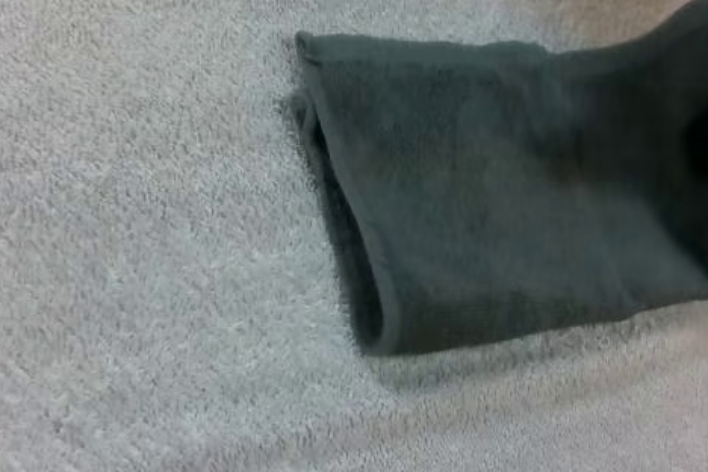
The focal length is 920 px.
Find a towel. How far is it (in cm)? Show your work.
Location: (513, 191)
Edge pixels: (547, 51), (590, 323)
Size in the image = sqrt((590 - 547)^2 + (323 - 51)^2) = 275 px
Physical size ≈ 13.7 cm
Distance from the camera = focal length * physical size / size in the image = 920 * 13.7 / 275 = 45.8 cm
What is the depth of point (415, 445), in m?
0.385
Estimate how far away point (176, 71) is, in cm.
35.7
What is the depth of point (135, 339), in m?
0.324
